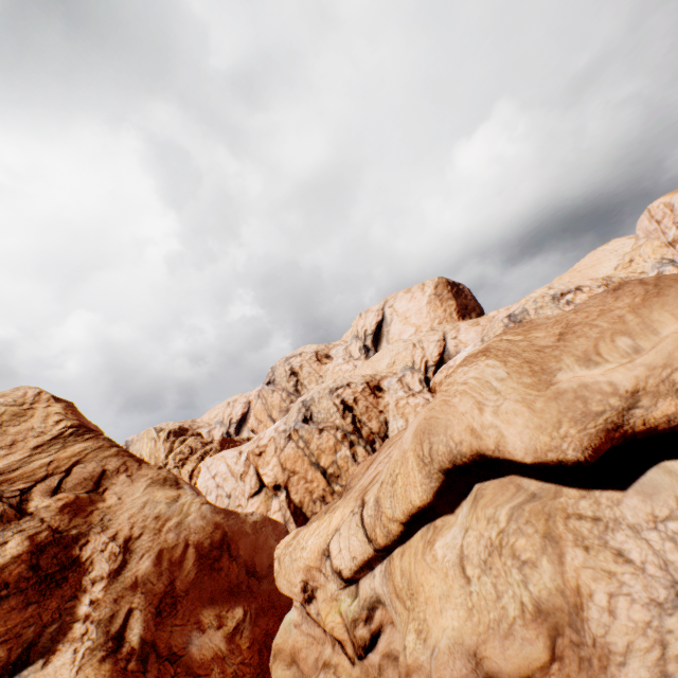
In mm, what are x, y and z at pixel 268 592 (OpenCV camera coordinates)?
(-4254, 15320, 20469)

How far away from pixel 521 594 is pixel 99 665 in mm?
18732

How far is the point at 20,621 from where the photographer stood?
15.5m

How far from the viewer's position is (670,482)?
6.67 meters

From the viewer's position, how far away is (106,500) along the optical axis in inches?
851

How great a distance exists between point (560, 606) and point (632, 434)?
371 centimetres

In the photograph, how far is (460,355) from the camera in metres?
44.9

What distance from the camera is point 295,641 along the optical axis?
14.0 metres

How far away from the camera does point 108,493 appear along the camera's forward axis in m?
22.1

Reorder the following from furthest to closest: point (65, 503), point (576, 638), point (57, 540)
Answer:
1. point (65, 503)
2. point (57, 540)
3. point (576, 638)

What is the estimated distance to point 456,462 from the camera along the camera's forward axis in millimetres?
9070

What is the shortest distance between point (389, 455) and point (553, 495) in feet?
22.5

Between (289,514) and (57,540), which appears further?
(289,514)

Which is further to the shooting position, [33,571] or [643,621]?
[33,571]

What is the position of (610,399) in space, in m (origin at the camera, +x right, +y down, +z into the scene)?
(5.45, 1.22, 6.80)

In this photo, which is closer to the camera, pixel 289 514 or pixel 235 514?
pixel 235 514

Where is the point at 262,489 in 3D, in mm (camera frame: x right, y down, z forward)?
(-10719, 21069, 47312)

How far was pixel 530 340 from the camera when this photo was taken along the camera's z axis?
918cm

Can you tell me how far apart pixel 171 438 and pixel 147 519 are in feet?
200

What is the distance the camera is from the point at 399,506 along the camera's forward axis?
10180mm

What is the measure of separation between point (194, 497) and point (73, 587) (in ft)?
22.5

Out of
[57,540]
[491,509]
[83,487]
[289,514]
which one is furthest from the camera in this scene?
[289,514]

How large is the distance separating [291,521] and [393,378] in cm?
2261
